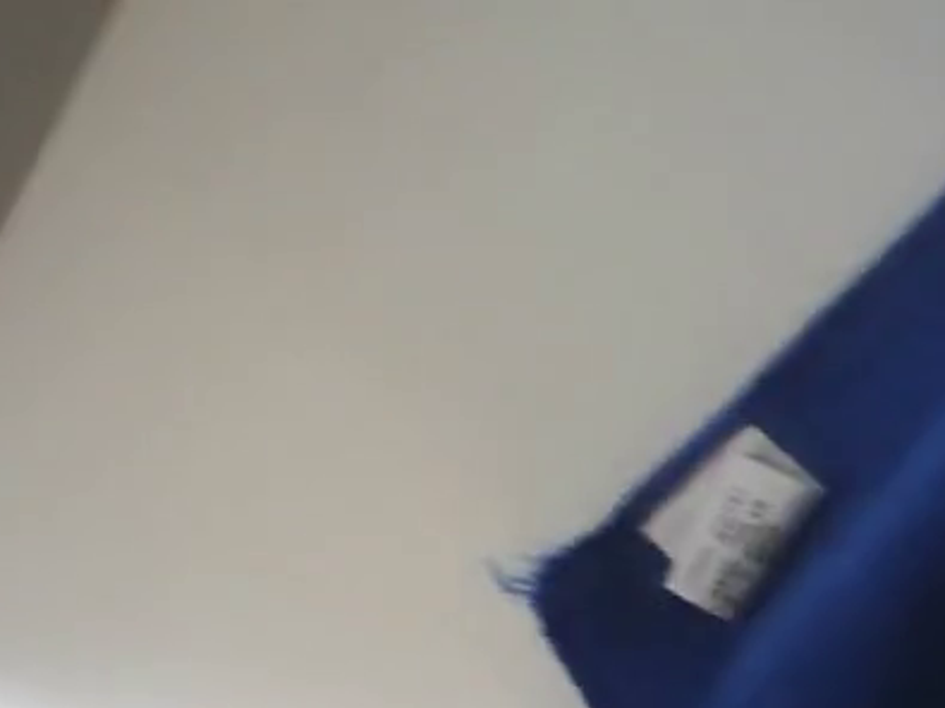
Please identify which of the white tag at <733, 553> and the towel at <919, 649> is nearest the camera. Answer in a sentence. In the comparison between the white tag at <733, 553> and the towel at <919, 649>, the closer to the camera is the towel.
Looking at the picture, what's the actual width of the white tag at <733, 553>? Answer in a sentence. The width across the white tag at <733, 553> works out to 20 mm.
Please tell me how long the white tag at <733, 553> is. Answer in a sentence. The true length of the white tag at <733, 553>, not its pixel size, is 30 mm.
